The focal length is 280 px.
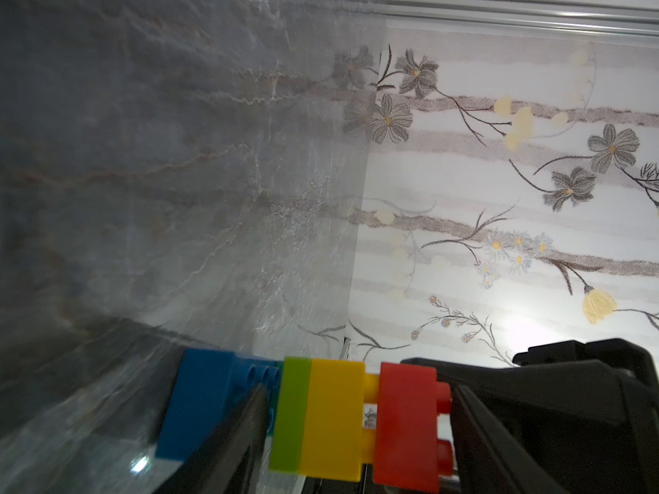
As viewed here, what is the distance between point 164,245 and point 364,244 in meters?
0.633

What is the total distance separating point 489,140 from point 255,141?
0.638 metres

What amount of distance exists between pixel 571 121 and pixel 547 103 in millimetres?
62

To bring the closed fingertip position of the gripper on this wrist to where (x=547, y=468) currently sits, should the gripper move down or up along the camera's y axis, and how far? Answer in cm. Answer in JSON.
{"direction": "down", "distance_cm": 4.0}

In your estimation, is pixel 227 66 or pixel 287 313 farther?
pixel 287 313

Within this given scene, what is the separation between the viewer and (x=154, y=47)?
7.8cm

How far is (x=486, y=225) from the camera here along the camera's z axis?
2.063 feet

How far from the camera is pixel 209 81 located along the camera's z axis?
99 millimetres

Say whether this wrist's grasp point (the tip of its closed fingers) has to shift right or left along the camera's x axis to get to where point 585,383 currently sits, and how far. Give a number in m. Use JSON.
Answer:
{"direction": "right", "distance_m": 0.089}

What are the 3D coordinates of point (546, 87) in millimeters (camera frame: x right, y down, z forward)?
(471, -324, 550)

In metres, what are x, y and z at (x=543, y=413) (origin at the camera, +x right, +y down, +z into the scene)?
(0.081, 0.059, 0.097)

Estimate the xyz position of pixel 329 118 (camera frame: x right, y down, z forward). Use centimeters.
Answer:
(0.2, -11.1, 25.5)

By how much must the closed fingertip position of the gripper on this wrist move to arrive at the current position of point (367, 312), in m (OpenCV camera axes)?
(0.097, 0.114, 0.641)

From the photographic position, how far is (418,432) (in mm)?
89

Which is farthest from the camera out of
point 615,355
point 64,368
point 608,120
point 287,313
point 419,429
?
point 608,120

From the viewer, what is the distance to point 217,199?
11.3 centimetres

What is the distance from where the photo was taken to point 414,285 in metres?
0.697

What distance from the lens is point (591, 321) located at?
612 millimetres

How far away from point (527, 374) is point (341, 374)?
7.4cm

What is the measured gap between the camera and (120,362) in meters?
0.082

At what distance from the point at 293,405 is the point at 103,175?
0.081m

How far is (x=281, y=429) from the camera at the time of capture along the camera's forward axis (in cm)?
9.2

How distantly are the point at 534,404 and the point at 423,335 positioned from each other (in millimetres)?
663

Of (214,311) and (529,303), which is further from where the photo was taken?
(529,303)

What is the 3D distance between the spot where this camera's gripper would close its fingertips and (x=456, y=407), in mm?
33

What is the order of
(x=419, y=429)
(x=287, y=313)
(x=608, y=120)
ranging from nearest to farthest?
(x=419, y=429) < (x=287, y=313) < (x=608, y=120)

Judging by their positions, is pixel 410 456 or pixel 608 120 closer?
pixel 410 456
